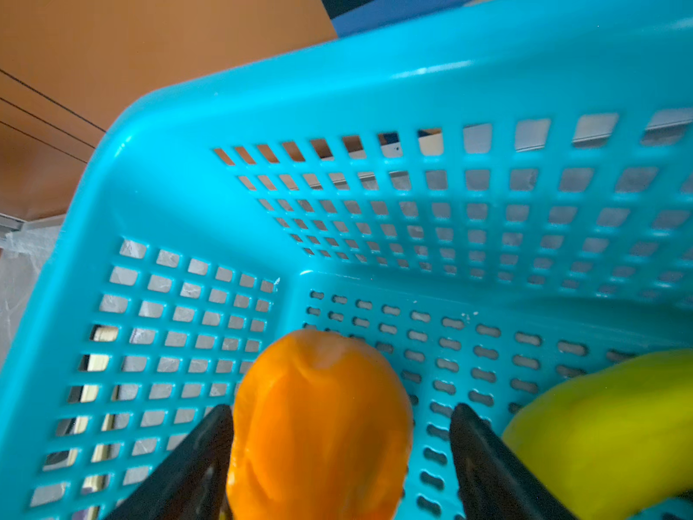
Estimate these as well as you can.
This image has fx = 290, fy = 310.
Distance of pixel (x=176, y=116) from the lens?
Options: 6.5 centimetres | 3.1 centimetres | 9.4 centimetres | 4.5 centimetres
9.4 centimetres
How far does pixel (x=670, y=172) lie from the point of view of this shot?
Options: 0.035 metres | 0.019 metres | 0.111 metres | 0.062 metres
0.062 metres
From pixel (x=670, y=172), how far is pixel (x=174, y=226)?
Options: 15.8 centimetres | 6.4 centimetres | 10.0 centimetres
15.8 centimetres
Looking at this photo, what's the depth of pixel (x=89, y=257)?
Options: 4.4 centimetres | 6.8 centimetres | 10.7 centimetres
10.7 centimetres
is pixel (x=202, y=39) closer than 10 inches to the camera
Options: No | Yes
Yes
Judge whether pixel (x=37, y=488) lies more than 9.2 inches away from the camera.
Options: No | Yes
No
